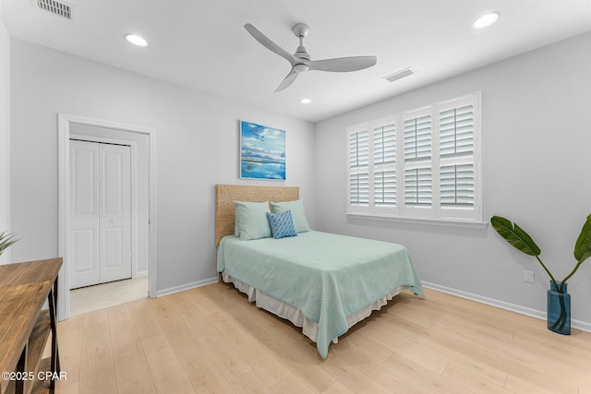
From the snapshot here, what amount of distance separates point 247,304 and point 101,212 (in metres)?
2.52

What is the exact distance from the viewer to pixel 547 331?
2.19m

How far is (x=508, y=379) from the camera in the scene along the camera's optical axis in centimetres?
162

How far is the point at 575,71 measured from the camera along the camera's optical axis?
7.36 feet

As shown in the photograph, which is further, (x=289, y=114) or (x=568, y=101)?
(x=289, y=114)

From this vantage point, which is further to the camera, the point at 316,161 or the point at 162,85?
the point at 316,161

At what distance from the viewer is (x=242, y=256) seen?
2865 millimetres

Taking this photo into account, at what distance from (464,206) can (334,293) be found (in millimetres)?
2047

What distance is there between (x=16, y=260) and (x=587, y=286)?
5.16m

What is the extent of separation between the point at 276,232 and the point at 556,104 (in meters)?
3.21

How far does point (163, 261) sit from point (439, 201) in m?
3.52

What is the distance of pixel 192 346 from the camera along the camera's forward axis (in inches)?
79.0

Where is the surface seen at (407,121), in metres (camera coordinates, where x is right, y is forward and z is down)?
(1.56, 3.39, -1.05)

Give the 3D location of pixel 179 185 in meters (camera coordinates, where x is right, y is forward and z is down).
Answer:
(-1.50, 3.16, -0.16)

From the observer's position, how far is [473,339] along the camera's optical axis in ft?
6.83

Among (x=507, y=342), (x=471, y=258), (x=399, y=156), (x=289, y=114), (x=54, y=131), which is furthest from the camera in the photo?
(x=289, y=114)

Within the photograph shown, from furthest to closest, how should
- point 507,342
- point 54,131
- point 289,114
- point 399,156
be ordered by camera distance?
point 289,114, point 399,156, point 54,131, point 507,342

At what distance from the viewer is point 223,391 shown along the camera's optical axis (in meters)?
1.54

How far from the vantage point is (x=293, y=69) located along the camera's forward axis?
6.95ft

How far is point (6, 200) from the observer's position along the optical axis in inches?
84.4

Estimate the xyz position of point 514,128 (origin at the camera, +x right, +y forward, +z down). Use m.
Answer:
(2.30, 2.56, -0.72)

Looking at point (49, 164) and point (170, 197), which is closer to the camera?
point (49, 164)

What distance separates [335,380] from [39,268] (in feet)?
6.20
